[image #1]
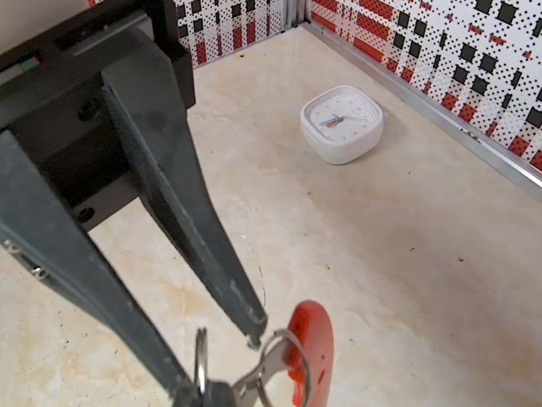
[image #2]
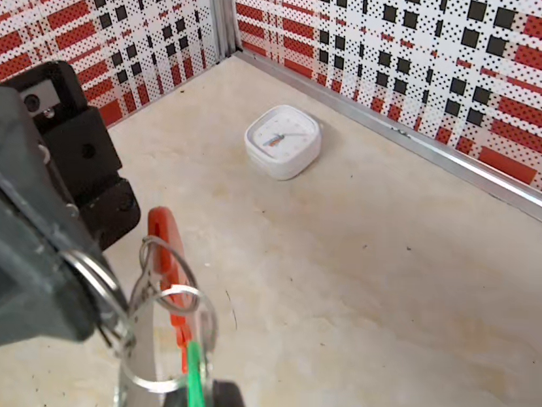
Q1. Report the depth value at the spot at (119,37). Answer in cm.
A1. 71.3 centimeters.

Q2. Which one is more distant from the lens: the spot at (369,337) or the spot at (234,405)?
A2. The spot at (369,337), by depth.

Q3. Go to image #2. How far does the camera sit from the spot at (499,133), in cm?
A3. 62.5 centimeters.

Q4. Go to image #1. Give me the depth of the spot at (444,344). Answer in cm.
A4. The depth is 45.7 centimeters.

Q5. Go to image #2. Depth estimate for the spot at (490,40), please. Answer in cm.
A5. Roughly 55.7 centimeters from the viewpoint.

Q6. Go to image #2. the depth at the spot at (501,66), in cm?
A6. That's 56.7 centimeters.

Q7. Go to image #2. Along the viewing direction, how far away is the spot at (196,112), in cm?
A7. It's about 72.3 centimeters away.

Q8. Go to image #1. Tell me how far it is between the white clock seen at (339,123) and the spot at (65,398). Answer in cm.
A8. ~43.5 centimeters

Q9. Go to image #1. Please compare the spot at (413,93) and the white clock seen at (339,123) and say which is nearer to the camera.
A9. Looks like the white clock seen at (339,123).

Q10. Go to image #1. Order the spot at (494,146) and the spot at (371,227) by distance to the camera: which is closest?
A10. The spot at (371,227) is the nearer one.

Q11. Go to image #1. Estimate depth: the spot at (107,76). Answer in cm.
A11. Its depth is about 11.7 centimeters.

